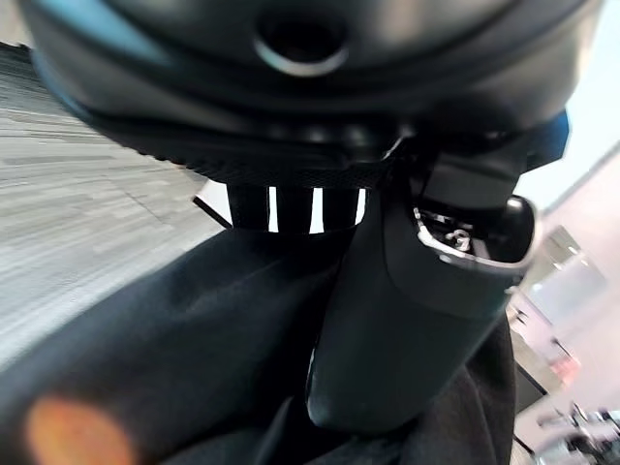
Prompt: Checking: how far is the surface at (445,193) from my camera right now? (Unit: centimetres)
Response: Roughly 7.1 cm

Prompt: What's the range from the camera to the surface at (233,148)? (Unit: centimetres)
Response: Roughly 6.5 cm

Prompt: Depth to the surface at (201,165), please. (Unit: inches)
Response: Roughly 2.9 in

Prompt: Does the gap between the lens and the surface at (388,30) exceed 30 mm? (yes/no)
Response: Yes

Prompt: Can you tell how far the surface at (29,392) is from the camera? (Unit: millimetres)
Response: Roughly 115 mm

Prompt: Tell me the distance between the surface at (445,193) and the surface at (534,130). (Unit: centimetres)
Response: Roughly 2.2 cm

